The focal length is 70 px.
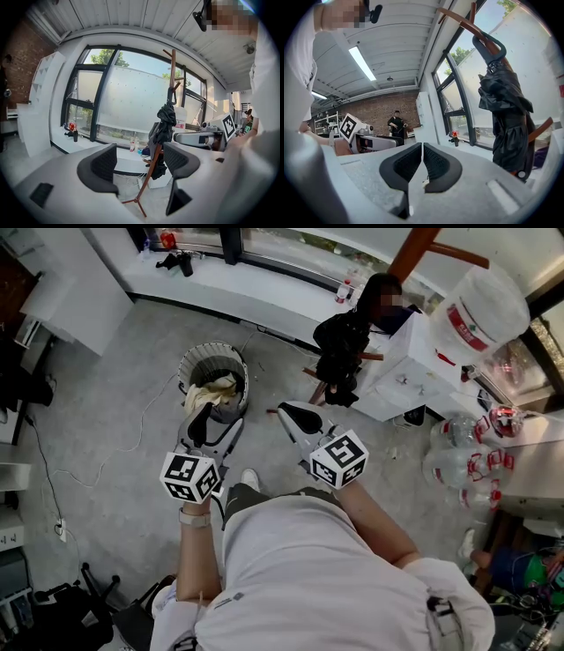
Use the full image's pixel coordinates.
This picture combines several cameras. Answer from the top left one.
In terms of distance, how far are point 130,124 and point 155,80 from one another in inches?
42.31

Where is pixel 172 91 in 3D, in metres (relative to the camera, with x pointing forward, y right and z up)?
(0.368, 0.196, 0.124)

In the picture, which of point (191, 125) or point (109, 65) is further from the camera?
point (191, 125)

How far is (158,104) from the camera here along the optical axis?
1.329 metres

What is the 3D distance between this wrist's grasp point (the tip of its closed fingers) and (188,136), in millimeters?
110

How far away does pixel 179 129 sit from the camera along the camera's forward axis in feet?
2.442

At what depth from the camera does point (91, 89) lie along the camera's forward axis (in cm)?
120.4

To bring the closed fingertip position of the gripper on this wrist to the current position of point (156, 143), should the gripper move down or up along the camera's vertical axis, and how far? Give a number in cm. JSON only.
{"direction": "down", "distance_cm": 15.6}

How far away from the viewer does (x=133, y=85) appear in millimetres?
1263

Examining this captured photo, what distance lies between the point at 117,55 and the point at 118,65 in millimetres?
315

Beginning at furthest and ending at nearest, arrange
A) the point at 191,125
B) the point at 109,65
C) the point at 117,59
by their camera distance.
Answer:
1. the point at 191,125
2. the point at 117,59
3. the point at 109,65

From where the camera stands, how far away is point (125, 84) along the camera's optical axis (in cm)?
124.5

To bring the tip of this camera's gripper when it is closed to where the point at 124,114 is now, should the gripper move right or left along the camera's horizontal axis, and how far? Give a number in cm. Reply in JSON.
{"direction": "left", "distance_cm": 31.1}

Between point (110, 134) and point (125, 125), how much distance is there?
364mm

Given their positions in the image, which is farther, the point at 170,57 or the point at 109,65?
the point at 170,57

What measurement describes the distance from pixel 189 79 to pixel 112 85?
189.7 cm

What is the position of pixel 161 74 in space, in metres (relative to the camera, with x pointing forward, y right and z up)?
(1.344, 0.485, 0.850)

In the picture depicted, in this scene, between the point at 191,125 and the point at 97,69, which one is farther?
the point at 191,125

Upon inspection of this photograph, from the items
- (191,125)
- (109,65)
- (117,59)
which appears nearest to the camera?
(109,65)

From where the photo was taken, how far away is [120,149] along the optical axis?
3.717ft

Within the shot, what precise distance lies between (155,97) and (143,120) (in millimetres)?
545

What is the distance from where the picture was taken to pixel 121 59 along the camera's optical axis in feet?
4.090

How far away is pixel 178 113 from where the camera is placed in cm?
74.2

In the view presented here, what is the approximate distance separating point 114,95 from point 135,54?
1095mm

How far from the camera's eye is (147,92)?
4.260 feet

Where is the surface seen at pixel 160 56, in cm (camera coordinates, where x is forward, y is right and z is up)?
(130.1, 50.3, 135.9)

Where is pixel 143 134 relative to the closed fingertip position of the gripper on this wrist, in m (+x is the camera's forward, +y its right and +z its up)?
(1.211, 0.045, -0.414)
